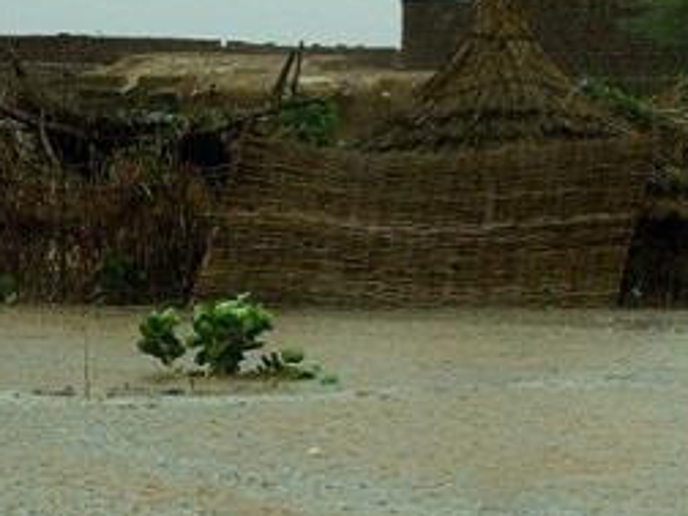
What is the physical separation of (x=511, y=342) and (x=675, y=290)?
3.09 metres

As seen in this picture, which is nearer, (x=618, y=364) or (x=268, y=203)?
(x=618, y=364)

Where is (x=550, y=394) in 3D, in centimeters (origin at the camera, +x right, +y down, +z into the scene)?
(89, 59, 927)

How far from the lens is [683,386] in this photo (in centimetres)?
968

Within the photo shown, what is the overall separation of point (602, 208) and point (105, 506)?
26.4 feet

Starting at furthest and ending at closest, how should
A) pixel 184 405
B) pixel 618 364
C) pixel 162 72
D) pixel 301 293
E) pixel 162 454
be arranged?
pixel 162 72 > pixel 301 293 > pixel 618 364 > pixel 184 405 > pixel 162 454

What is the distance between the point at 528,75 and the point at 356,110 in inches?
268

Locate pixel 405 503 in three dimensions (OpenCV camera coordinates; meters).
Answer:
(0.18, 0.74, 6.49)

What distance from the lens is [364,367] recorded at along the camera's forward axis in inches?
409

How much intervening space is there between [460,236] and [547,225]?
0.59m

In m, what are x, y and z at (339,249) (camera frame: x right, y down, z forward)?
(-0.02, -0.05, 13.64)

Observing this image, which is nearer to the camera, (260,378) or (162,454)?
(162,454)

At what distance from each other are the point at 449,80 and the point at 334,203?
1.96 metres

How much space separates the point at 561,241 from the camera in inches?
546

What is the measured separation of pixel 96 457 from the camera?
7216 mm

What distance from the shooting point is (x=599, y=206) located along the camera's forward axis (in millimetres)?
13931

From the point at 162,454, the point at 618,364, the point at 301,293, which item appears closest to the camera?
the point at 162,454

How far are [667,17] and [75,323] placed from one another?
15.5m

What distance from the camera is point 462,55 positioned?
15.3 meters

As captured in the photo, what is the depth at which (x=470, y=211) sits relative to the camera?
13809 mm

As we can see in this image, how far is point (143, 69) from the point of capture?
83.8 ft

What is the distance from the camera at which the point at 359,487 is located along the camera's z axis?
22.1ft

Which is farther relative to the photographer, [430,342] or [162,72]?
[162,72]
